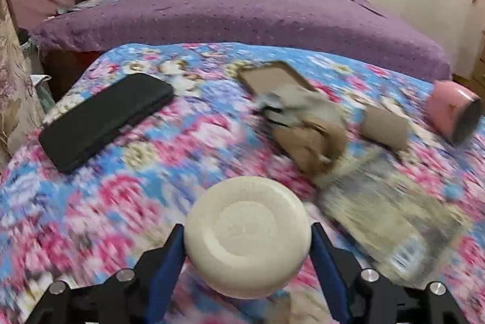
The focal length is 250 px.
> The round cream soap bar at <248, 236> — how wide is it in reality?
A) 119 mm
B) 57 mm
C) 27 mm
B)
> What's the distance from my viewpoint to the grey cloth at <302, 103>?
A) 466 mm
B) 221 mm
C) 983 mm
B)
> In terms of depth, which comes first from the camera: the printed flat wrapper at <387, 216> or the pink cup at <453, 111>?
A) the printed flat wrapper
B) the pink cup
A)
